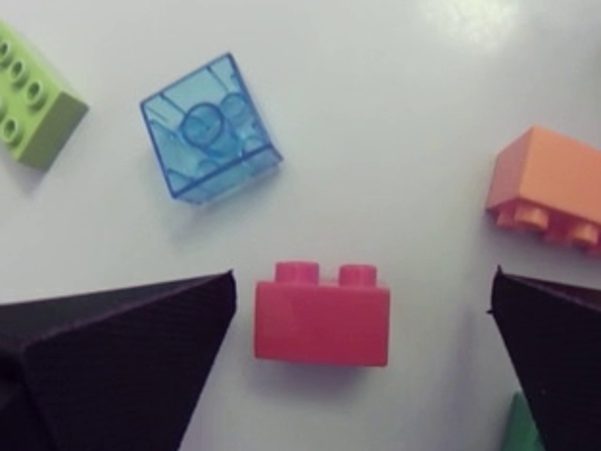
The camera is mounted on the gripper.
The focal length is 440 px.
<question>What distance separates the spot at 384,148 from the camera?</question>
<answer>~13.0 cm</answer>
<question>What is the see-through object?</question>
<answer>A blue toy building brick</answer>
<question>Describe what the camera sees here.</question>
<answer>Several toy building bricks in different colours are spread out on a pale, smooth surface. A pinkish-red brick sits between two dark gripper fingers, with a see-through blue brick, an orange one and a lime green one further away. Part of a darker green object shows at the bottom right.</answer>
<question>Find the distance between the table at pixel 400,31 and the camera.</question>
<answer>~13.1 cm</answer>
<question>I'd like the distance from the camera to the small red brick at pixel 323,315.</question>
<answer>~9.9 cm</answer>
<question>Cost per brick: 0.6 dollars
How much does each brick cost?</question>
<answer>0.6 dollars</answer>
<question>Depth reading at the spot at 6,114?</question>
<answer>~13.3 cm</answer>
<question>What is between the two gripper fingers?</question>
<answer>A red toy brick is between them.</answer>
